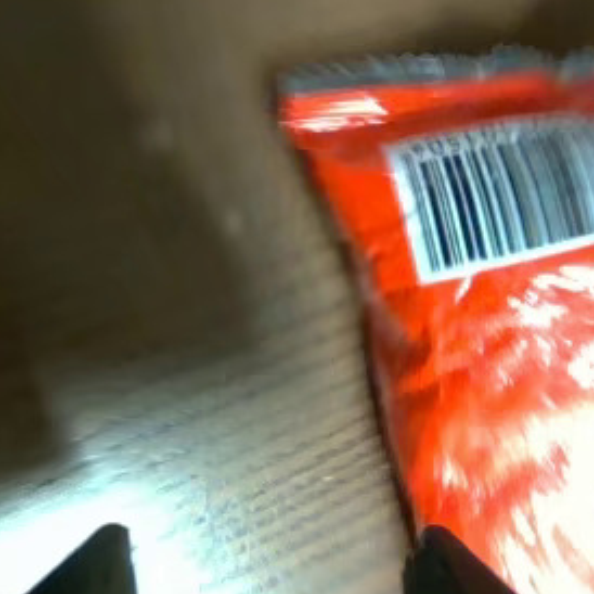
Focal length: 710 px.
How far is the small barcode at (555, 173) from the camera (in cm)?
10.4
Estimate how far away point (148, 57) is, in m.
0.10
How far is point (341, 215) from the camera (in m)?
0.10
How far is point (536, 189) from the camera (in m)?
0.10
